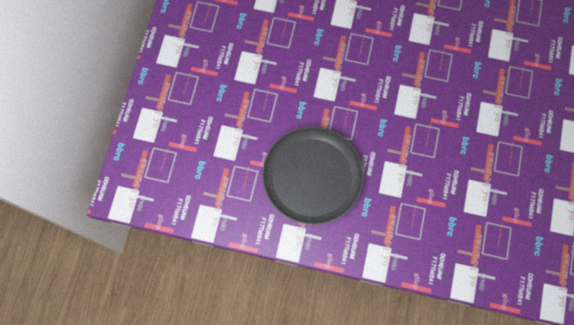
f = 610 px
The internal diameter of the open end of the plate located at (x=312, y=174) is 7 in.
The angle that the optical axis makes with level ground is 75°.
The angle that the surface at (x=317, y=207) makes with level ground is 0°.
